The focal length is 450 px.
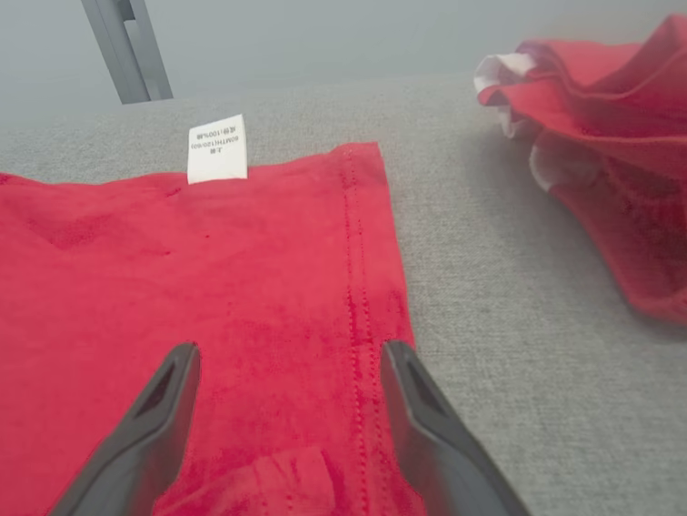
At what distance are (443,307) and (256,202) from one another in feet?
0.28

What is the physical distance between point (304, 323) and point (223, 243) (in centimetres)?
5.4

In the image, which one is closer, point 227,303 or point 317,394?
point 317,394

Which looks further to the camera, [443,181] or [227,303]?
[443,181]

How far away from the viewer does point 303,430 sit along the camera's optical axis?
0.366ft

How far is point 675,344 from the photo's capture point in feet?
0.43

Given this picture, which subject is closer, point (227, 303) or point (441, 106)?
point (227, 303)

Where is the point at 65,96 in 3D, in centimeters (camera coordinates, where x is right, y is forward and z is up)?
(-38.4, 57.8, 22.5)

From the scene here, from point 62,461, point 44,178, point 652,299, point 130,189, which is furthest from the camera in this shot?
point 44,178

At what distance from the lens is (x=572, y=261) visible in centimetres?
15.8

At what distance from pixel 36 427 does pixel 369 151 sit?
0.16 metres

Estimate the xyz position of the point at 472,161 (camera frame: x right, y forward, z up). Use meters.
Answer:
(0.057, 0.211, 0.043)

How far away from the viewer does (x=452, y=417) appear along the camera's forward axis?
0.265 feet

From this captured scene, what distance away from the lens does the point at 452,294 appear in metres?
0.15

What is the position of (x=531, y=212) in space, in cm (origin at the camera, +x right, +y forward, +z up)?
(7.0, 17.9, 1.7)

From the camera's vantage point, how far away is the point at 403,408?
0.08 metres

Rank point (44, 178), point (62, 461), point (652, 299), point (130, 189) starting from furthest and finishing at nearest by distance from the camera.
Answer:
point (44, 178) → point (130, 189) → point (652, 299) → point (62, 461)

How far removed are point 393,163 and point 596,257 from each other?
3.66 inches

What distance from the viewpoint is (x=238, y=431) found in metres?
0.11

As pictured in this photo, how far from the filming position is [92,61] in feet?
1.81

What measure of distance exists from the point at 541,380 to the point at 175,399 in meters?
0.10

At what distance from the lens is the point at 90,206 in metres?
0.18

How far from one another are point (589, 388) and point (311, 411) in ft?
0.24
